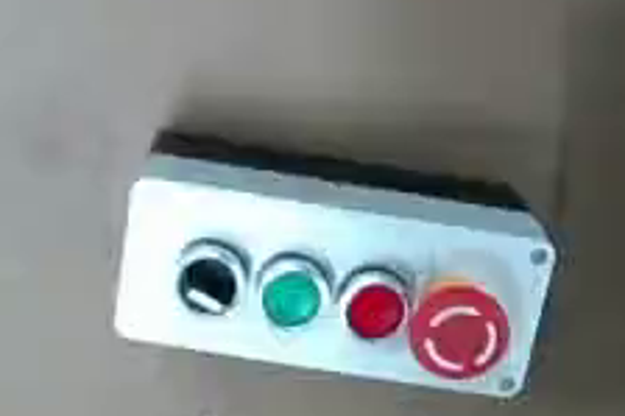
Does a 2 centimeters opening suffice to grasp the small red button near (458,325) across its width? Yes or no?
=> No
